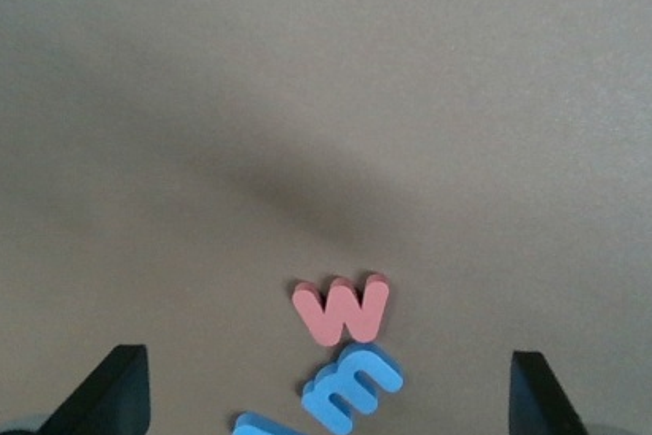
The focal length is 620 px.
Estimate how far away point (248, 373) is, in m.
0.24
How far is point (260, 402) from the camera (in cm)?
24.6
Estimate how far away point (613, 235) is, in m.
0.23
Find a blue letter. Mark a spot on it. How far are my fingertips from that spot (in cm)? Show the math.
Where the fingertips would meet: at (331, 380), depth ≈ 16.4 cm
Blue letter: at (338, 380), depth ≈ 23.6 cm
Forward = object depth − fingertip depth = 23.6 − 16.4 = 7.2 cm
Right of the fingertips ≈ -0.2 cm
Down from the fingertips ≈ 2.7 cm
Total distance = √(forward² + right² + down²) = √(7.2² + (-0.2)² + 2.7²) = 7.7 cm
